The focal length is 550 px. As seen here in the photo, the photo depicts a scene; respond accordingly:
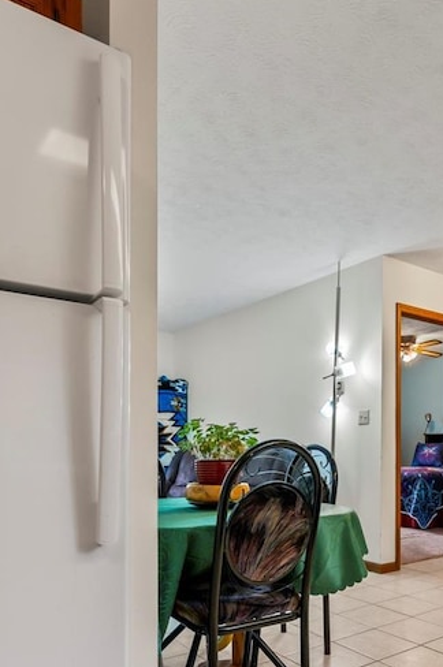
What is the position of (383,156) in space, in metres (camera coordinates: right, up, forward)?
(0.87, 0.91, 3.03)

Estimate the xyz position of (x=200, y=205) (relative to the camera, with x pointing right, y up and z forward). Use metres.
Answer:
(-0.11, 0.78, 3.80)

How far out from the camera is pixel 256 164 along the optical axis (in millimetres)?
3216

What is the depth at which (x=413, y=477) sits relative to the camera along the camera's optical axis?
6.54m

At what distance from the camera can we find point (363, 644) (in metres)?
2.52

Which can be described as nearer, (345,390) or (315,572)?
(315,572)

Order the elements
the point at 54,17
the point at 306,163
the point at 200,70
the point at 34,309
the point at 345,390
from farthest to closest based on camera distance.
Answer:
the point at 345,390, the point at 306,163, the point at 200,70, the point at 54,17, the point at 34,309

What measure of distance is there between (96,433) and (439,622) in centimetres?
269

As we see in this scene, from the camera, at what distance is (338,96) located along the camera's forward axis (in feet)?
8.49

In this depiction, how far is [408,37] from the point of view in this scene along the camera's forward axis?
7.22 ft

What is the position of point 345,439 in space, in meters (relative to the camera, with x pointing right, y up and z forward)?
(1.05, -0.91, 4.50)

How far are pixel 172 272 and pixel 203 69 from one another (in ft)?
9.00

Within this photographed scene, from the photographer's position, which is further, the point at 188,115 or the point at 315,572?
the point at 188,115

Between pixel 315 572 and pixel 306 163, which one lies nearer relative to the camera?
pixel 315 572

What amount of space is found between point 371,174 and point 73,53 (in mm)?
2360

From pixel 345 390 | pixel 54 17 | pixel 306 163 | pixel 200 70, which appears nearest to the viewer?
pixel 54 17

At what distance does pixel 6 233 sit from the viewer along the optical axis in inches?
41.0

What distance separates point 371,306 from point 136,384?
332 centimetres

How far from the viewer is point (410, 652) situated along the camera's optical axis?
93.3 inches

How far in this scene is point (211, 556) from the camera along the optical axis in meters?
1.83

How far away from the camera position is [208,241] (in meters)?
4.37

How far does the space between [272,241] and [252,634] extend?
9.38 ft

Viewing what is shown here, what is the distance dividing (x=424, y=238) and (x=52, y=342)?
3544mm
